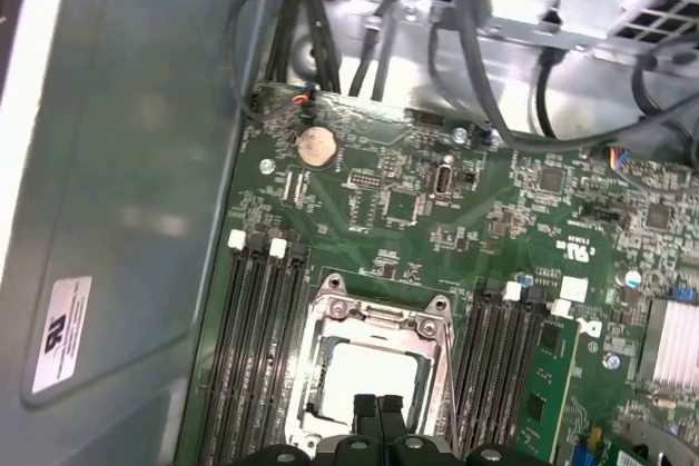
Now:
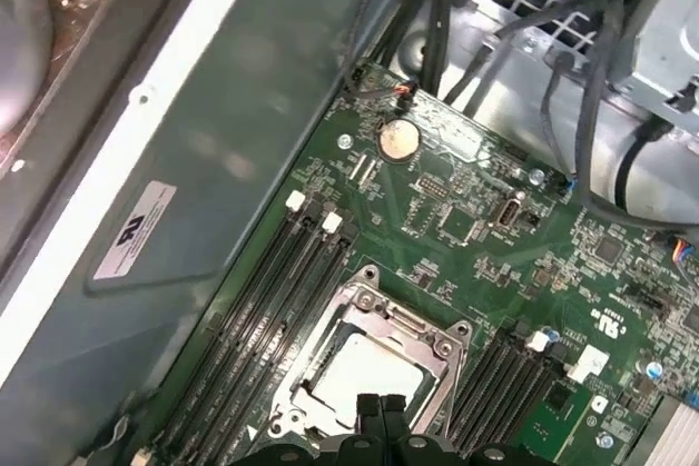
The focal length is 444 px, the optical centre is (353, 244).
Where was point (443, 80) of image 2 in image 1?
[342, 75]
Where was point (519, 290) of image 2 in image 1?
[481, 248]
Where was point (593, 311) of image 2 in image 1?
[558, 243]
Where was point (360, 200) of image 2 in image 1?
[301, 216]
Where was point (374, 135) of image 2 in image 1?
[292, 150]
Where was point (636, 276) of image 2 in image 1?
[586, 196]
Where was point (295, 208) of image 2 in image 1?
[239, 246]
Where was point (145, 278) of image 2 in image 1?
[101, 368]
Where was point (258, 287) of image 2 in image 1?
[234, 332]
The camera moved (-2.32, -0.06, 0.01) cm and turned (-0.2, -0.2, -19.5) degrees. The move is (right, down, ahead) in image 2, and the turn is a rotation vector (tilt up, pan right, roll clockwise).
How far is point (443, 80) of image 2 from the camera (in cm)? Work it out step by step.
Match in image 1: (342, 75)
Lens distortion: small
Corrected for the turn = (342, 75) rotated by (0.2, 0.2, 19.5) degrees = (401, 80)
Parallax in x = 401 - 443 = -42 px
Pixels from centre = 401 - 353 = 48 px
Depth = (focal length * move right - pixels from centre * move ahead) / parallax = (444 * (-2.32) - 48 * 0.01) / (-42) = (-1030.08 - 0.48) / (-42) = -1030.56 / (-42) = 24.5 cm
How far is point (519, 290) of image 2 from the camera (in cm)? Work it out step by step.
Match in image 1: (481, 248)
Lens distortion: small
Corrected for the turn = (481, 248) rotated by (0.2, 0.2, 19.5) degrees = (474, 289)
Parallax in x = 474 - 519 = -45 px
Pixels from centre = 474 - 353 = 121 px
Depth = (focal length * move right - pixels from centre * move ahead) / parallax = (444 * (-2.32) - 121 * 0.01) / (-45) = (-1030.08 - 1.21) / (-45) = -1031.29 / (-45) = 22.9 cm
